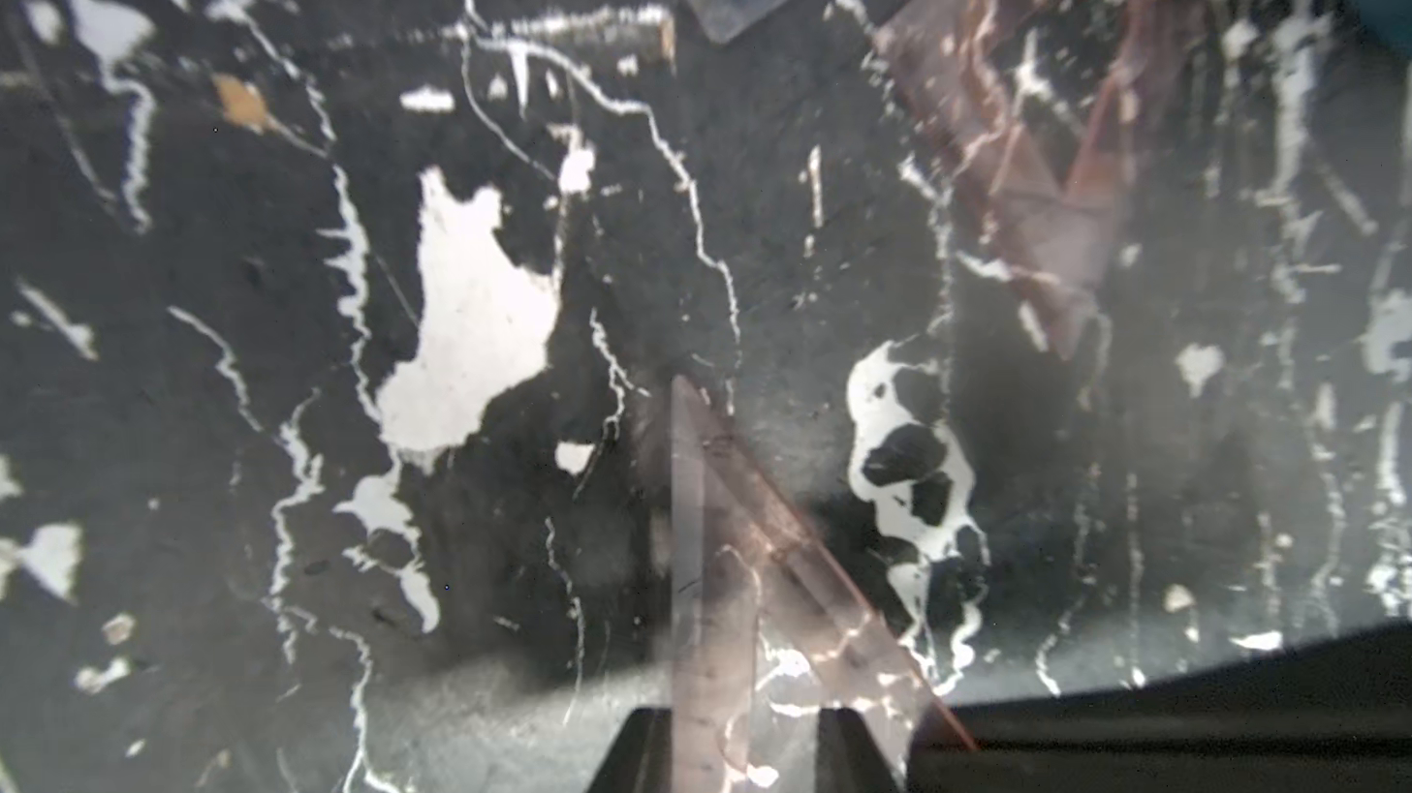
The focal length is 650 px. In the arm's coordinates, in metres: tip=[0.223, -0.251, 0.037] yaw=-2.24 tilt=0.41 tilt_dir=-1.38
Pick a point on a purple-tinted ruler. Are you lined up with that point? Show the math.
Purple-tinted ruler: at (998, 140)
Where the gripper would land: (711, 643)
Offset right in the image ≈ 0.056 m
Offset up in the image ≈ 0.086 m
Image right, in the arm's axes = (cos(yaw), sin(yaw)) = (cos(-2.24), sin(-2.24)) = (-0.620, -0.784)
Image up, in the arm's axes = (-sin(yaw), cos(yaw)) = (0.784, -0.620)
Move = offset right × image right + offset up × image up = 0.056 × (-0.620, -0.784) + 0.086 × (0.784, -0.620) = (0.033, -0.097) m
New position = tip + move = (0.223, -0.251) + (0.033, -0.097) = (0.256, -0.348) m
Length of the move = √(0.033² + (-0.097)²) = 0.102 m
Lined up (within 0.02 m)? 0.102 ≥ 0.02, so no
